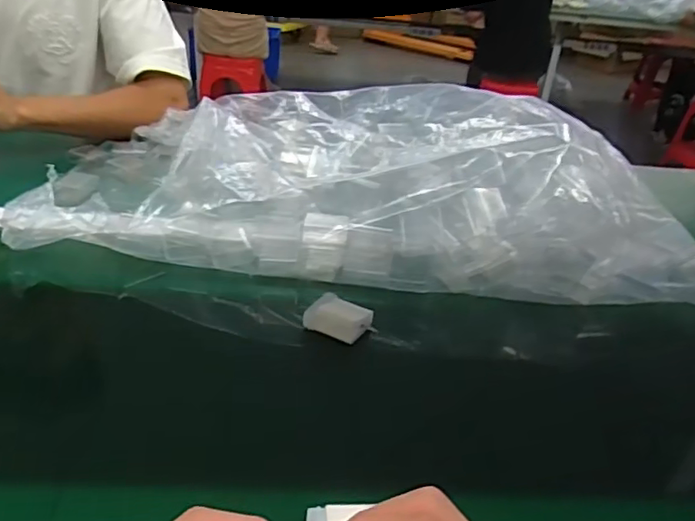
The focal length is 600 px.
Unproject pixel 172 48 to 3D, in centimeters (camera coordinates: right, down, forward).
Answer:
(-25.8, -31.2, 87.6)

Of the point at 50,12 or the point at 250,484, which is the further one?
the point at 250,484

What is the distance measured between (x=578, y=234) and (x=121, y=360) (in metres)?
0.79

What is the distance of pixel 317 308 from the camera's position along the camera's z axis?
0.51 metres

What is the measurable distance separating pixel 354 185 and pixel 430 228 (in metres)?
0.11

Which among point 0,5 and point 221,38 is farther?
point 221,38

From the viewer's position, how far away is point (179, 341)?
105.9 cm

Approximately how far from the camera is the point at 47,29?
83.7cm

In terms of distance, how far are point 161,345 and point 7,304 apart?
254mm

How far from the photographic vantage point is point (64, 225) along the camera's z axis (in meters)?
0.59

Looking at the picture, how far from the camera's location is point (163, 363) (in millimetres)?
1052

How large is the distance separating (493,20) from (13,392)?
7.580 feet

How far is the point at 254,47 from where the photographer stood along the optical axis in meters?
2.58

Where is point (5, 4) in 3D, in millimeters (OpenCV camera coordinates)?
(-465, -349, 808)

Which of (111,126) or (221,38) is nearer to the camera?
(111,126)

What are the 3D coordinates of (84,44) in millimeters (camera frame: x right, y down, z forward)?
(-376, -309, 849)

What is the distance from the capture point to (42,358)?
986 mm

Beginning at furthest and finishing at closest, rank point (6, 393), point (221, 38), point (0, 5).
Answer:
point (221, 38)
point (6, 393)
point (0, 5)

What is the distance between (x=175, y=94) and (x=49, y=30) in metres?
0.19

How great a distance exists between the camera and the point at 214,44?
2551 millimetres

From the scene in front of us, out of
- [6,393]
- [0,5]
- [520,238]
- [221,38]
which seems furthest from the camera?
[221,38]

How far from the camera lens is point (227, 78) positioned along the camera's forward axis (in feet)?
8.41

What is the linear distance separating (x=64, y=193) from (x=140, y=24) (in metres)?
0.31
